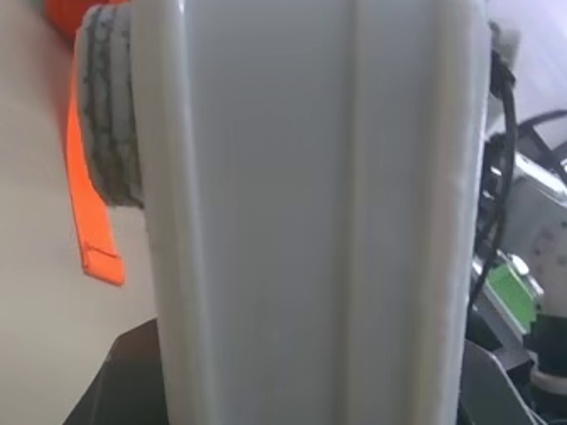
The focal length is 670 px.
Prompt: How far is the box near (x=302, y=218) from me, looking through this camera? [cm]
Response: 5.8 centimetres

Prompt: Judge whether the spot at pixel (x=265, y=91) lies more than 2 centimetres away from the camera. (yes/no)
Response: yes

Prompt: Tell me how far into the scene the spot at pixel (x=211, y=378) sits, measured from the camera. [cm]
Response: 5.7 centimetres

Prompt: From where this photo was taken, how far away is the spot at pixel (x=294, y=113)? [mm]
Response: 59 millimetres

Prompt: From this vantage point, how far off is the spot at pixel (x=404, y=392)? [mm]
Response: 58 millimetres

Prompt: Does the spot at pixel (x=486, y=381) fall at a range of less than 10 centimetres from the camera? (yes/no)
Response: yes

